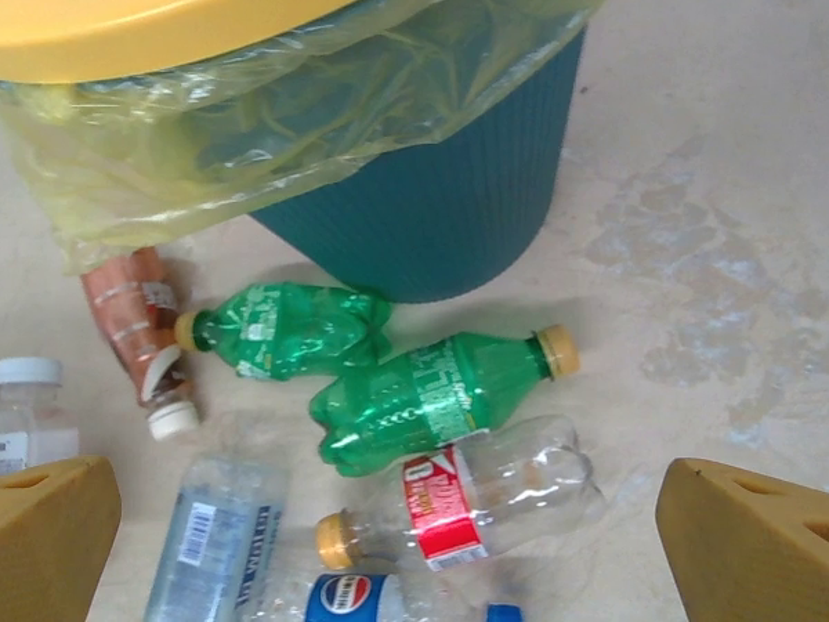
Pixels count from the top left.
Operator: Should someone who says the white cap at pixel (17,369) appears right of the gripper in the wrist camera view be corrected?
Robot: yes
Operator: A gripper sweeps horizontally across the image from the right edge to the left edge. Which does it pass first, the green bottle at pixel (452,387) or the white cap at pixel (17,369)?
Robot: the green bottle
